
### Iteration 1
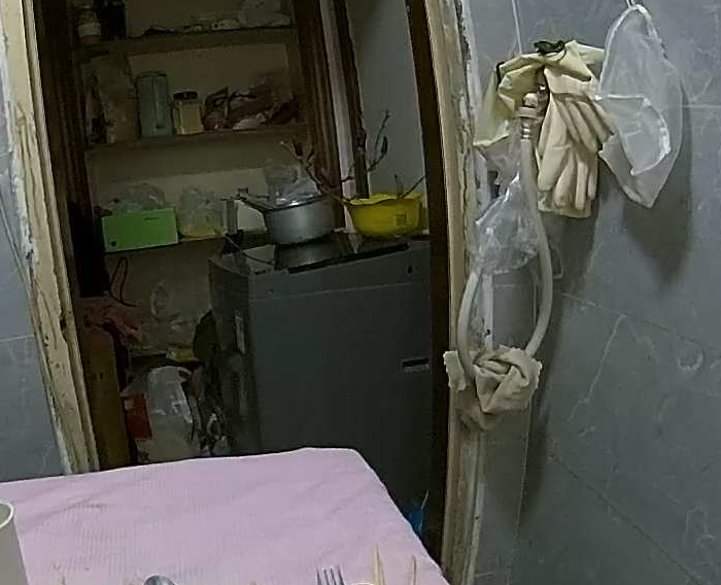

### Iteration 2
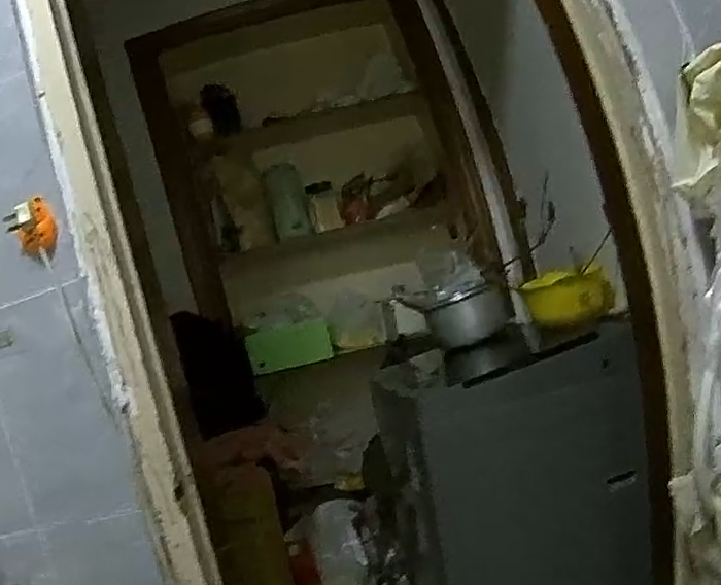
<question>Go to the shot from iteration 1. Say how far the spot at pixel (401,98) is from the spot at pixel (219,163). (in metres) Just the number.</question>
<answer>0.82</answer>
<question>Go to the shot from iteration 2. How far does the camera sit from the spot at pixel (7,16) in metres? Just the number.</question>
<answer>0.72</answer>
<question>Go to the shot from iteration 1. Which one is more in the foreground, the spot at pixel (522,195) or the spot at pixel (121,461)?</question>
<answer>spot at pixel (522,195)</answer>
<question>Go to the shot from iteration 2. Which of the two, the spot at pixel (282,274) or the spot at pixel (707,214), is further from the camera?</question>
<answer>spot at pixel (282,274)</answer>
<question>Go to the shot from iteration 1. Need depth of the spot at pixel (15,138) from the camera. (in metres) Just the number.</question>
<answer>0.86</answer>
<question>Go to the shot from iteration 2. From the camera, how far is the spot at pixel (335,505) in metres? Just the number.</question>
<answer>1.70</answer>
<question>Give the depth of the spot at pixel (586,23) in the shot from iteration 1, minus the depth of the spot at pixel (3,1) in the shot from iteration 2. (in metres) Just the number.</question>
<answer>0.15</answer>
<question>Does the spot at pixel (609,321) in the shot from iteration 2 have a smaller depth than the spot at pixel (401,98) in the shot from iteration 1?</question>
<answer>Yep.</answer>
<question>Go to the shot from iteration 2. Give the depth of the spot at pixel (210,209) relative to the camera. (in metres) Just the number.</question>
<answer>1.99</answer>
